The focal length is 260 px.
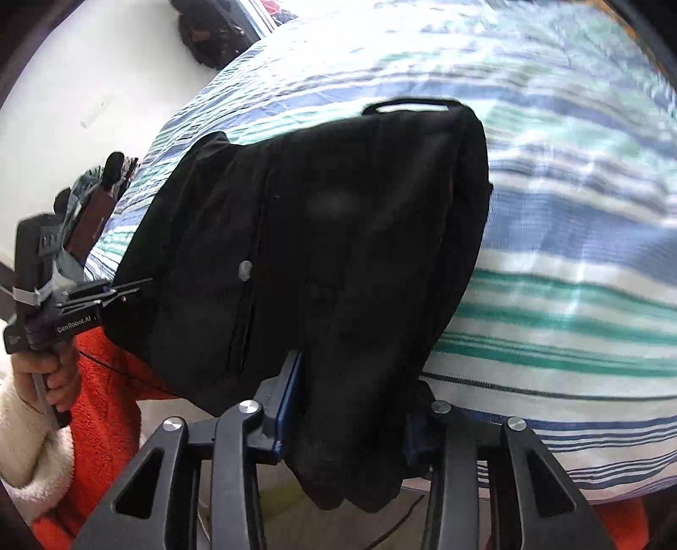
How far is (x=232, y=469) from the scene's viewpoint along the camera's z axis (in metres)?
0.050

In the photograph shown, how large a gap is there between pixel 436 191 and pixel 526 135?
16.2 centimetres

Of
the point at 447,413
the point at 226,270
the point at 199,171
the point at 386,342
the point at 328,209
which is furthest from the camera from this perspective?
the point at 199,171

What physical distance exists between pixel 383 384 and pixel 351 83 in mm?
359

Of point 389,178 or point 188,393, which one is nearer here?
point 389,178

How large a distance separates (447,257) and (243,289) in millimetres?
112

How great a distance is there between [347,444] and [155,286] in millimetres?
208

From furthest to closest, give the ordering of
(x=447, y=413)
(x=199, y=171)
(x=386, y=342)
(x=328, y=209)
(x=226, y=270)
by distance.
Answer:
(x=199, y=171) > (x=226, y=270) > (x=328, y=209) > (x=386, y=342) > (x=447, y=413)

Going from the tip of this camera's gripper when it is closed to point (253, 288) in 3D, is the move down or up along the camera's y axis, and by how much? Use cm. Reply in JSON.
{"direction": "up", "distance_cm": 3.8}

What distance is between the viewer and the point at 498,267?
12.2 centimetres

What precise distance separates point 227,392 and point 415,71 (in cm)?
40.3

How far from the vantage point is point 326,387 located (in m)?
0.101

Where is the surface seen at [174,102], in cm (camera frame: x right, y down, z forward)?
(-141.2, -160.0, 145.1)

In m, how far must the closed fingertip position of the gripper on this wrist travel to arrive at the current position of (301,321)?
0.029

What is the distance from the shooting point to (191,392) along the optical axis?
154 millimetres

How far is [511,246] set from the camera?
0.404 feet

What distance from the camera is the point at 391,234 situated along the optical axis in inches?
3.93

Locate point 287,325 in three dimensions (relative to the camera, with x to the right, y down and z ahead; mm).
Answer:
(-27, 18, 133)

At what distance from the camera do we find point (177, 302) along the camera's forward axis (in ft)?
0.577

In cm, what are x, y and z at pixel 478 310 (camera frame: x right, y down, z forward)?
(7.0, 1.0, 11.9)

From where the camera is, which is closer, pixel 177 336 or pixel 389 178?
pixel 389 178

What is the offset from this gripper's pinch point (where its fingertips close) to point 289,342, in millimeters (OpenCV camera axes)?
(-27, -10, 2)

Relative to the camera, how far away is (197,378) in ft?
0.498

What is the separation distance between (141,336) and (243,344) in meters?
0.136

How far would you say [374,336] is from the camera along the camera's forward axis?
9.8 centimetres

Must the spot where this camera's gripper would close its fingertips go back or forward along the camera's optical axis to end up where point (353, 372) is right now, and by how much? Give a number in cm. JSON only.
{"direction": "back", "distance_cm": 3.2}

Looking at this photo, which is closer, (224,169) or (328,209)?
(328,209)
